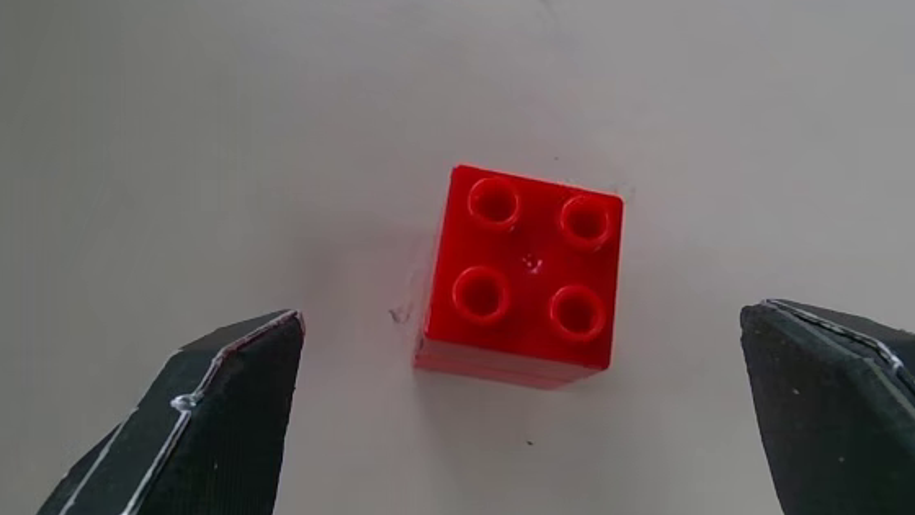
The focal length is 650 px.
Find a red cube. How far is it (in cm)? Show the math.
Pixel: (528, 257)
Endpoints: (436, 265), (615, 300)
Apparent span = sqrt((615 - 436)^2 + (300 - 265)^2) = 182 px
Physical span: about 3.1 cm
Depth = focal length * physical span / apparent span = 650 * 3.1 / 182 = 11.1 cm
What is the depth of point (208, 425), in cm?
6.8
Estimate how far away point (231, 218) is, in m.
0.14
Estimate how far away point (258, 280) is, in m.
0.13
